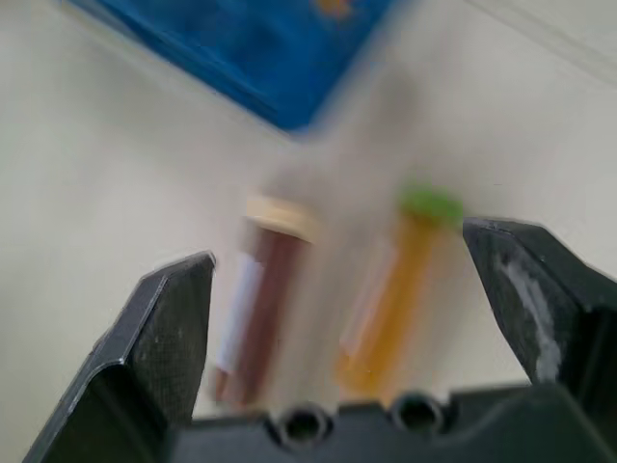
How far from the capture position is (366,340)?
18.5 centimetres

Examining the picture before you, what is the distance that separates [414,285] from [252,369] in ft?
0.292

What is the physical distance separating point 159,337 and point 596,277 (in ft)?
0.255

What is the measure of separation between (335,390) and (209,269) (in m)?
0.120

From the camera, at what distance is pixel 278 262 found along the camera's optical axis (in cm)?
18.7

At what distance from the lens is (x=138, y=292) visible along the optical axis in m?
0.075

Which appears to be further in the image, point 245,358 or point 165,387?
point 245,358

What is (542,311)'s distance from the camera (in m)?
0.069

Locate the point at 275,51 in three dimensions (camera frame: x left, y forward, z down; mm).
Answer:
(16, 210, -100)

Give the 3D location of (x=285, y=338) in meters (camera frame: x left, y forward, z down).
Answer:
(0.009, 0.197, 0.055)

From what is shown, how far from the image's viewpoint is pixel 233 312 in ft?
0.600

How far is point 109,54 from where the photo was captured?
0.826 feet

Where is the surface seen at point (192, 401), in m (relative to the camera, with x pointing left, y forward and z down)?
(0.024, 0.081, 0.036)

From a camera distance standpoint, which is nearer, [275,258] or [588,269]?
[588,269]

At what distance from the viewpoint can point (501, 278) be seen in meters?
0.083

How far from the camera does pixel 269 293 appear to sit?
186 mm

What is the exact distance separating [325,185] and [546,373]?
0.512 ft

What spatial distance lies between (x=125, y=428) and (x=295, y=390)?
14.0cm

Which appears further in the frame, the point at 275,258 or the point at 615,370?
the point at 275,258

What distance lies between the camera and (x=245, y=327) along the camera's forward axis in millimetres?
180

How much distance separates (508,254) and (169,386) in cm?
7.3
